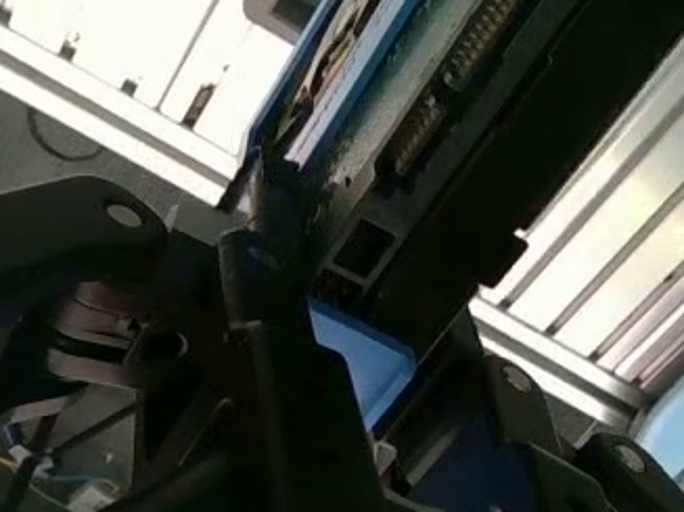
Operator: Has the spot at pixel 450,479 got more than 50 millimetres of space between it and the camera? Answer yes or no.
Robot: yes
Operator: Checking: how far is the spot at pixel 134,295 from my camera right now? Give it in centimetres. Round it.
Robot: 11 centimetres
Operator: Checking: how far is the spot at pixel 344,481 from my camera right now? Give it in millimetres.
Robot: 80 millimetres
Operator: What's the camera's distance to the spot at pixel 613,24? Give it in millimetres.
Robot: 109 millimetres
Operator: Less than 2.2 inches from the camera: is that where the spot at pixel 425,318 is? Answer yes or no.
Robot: no
